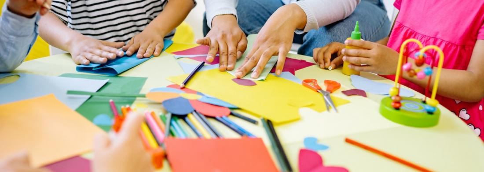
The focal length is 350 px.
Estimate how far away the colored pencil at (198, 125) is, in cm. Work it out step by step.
Edges: (188, 113), (209, 138)
Real span parallel to the image plane: about 4.5 cm
Apparent span = sqrt((209 - 188)^2 + (138 - 113)^2) = 33 px
Distance = focal length * real span / apparent span = 350 * 4.5 / 33 = 47.7 cm
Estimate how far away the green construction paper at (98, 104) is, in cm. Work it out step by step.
Edges: (60, 75), (145, 80)
Real span parallel to the image plane: about 14.6 cm
Apparent span = sqrt((145 - 60)^2 + (80 - 75)^2) = 85 px
Distance = focal length * real span / apparent span = 350 * 14.6 / 85 = 60.1 cm
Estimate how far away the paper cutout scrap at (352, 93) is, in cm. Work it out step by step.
Edges: (341, 91), (366, 93)
Real span parallel to the image plane: about 4.6 cm
Apparent span = sqrt((366 - 341)^2 + (93 - 91)^2) = 25 px
Distance = focal length * real span / apparent span = 350 * 4.6 / 25 = 64.4 cm
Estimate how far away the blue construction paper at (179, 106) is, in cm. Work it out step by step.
Edges: (165, 109), (190, 104)
Real span parallel to the image plane: about 4.1 cm
Apparent span = sqrt((190 - 165)^2 + (109 - 104)^2) = 25 px
Distance = focal length * real span / apparent span = 350 * 4.1 / 25 = 57.4 cm
